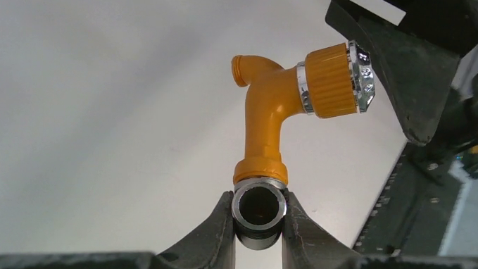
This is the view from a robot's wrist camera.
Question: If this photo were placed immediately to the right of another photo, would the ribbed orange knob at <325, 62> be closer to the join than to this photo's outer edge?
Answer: no

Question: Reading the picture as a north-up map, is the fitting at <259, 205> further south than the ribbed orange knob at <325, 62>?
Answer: yes

